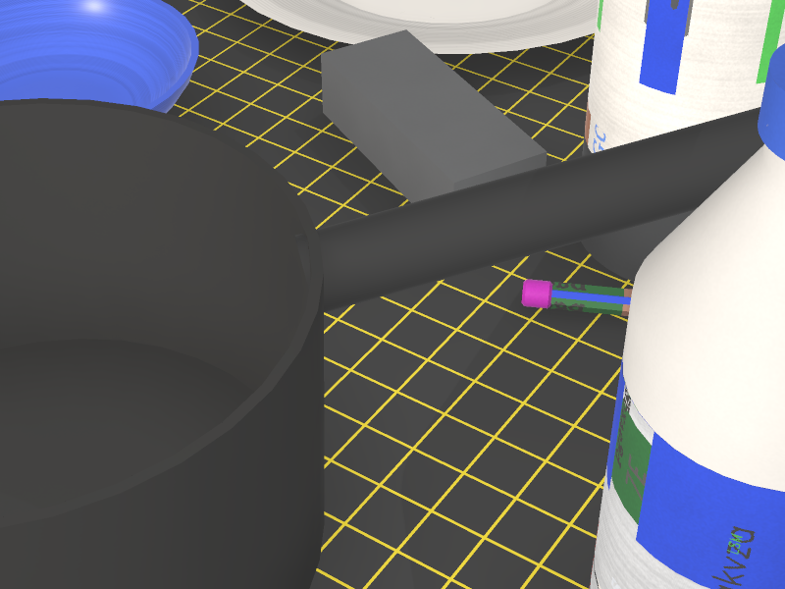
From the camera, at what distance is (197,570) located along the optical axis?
0.34m

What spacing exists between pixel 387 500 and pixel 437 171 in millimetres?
139

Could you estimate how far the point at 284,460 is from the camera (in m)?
0.35

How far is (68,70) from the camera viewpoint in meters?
0.61

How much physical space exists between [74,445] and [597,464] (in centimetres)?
16.2

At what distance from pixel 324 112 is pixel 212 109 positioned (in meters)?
0.05

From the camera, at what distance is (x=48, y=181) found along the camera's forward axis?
0.44 meters

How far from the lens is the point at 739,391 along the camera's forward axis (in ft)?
0.89

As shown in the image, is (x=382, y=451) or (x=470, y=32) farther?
(x=470, y=32)

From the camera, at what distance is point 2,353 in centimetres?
47.2

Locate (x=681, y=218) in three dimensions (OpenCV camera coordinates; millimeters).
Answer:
(98, -26, 483)

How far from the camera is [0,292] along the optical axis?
460mm

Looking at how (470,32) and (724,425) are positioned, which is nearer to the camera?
(724,425)

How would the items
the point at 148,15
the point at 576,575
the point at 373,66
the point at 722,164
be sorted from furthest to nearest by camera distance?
the point at 148,15, the point at 373,66, the point at 576,575, the point at 722,164

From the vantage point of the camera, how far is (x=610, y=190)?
0.37 meters

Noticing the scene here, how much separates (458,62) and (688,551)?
360mm

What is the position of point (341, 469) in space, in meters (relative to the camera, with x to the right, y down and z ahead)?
(-0.016, 0.054, 0.437)

